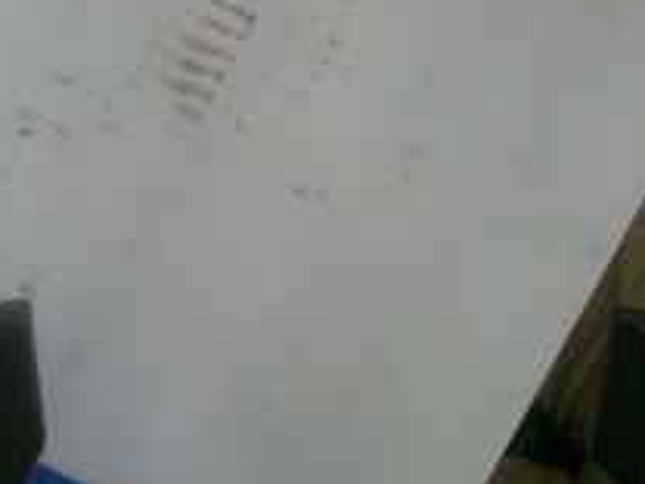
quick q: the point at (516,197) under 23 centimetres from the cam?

Nope.

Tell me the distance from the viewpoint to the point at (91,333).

Approximately 32.2 centimetres.

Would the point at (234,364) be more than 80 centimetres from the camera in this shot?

Nope.

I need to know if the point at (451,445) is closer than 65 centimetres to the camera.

Yep.

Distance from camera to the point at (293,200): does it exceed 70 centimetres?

Nope.

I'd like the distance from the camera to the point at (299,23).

Approximately 34.4 centimetres.

